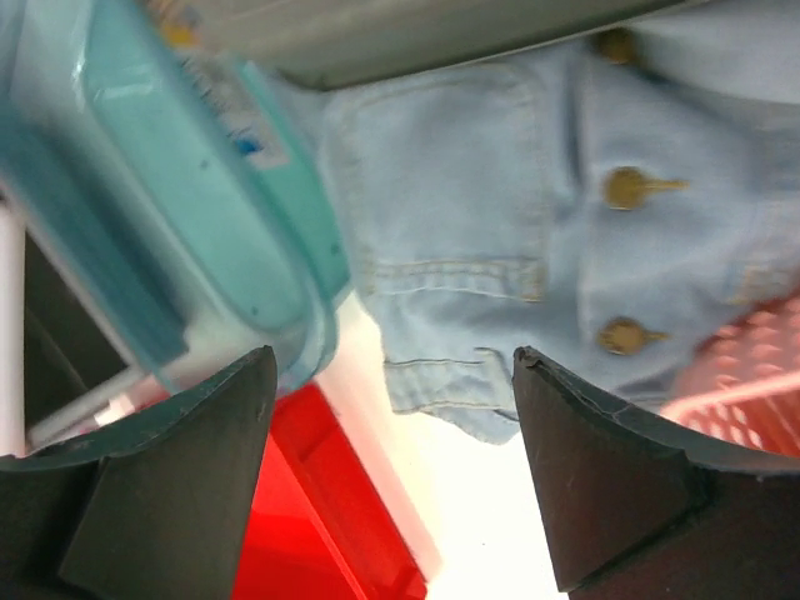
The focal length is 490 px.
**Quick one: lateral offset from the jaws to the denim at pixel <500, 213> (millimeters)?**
right 52

